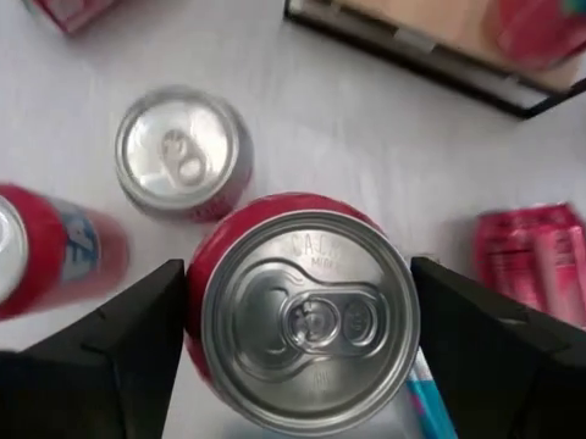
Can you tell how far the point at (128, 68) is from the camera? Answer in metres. 0.299 m
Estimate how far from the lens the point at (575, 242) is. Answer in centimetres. 24.4 cm
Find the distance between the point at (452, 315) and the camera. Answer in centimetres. 8.9 cm
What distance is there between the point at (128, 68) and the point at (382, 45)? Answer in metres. 0.195 m
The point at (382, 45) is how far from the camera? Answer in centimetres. 29.8 cm
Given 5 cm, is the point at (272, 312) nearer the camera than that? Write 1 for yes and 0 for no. 0
